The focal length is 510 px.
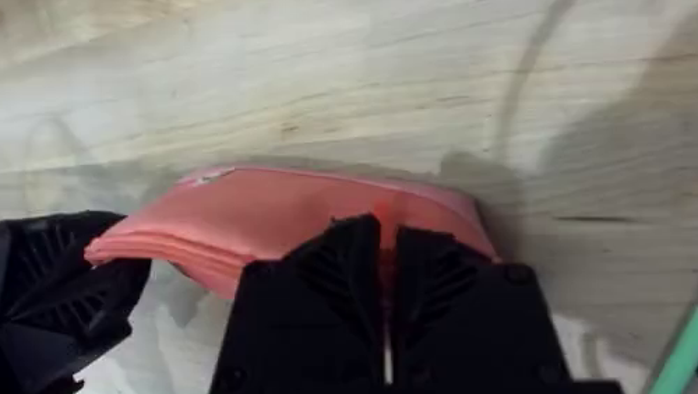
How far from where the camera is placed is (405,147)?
0.874 ft

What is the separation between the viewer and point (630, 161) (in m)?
0.207

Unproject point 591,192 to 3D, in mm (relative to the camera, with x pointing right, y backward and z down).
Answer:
(107, -219, -2)

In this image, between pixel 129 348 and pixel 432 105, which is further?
pixel 129 348

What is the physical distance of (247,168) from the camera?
318mm

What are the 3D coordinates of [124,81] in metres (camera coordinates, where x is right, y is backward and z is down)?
(-0.162, -0.384, -0.084)

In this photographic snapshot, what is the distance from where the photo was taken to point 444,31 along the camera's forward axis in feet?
0.790

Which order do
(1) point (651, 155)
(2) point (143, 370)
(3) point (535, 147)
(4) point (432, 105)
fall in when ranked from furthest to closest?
1. (2) point (143, 370)
2. (4) point (432, 105)
3. (3) point (535, 147)
4. (1) point (651, 155)

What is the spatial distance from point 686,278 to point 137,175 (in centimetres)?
36.4

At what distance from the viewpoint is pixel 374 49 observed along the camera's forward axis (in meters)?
0.264

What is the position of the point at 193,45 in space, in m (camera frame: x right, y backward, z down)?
(-0.100, -0.337, -0.098)

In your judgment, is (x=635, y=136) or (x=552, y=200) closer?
(x=635, y=136)

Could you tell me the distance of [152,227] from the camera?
24.9cm

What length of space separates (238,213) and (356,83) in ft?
0.308

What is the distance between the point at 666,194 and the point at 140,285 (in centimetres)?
27.8

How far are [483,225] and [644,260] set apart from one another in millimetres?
73

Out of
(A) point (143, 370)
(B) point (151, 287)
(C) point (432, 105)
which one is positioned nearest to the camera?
(C) point (432, 105)

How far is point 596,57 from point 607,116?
0.082 feet

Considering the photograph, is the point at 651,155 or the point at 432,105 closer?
the point at 651,155

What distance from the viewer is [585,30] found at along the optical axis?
20.6 centimetres

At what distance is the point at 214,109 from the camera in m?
0.339

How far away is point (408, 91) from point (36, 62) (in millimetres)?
347

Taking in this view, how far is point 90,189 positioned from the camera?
0.442 m
